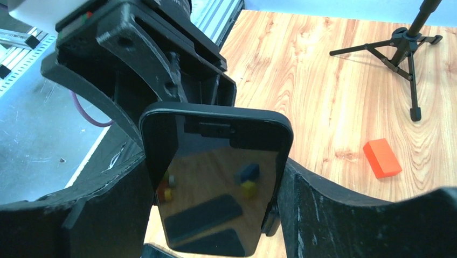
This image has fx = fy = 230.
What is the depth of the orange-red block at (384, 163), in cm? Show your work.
Actual size ≈ 5.2 cm
Edge pixels: (373, 141), (390, 176)
Apparent size = √((390 - 373)² + (176 - 141)²) = 39 px
Depth = focal length × actual size / apparent size = 230 × 5.2 / 39 = 30.7 cm
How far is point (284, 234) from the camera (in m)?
0.120
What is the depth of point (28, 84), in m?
0.563
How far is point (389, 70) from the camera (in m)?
0.414
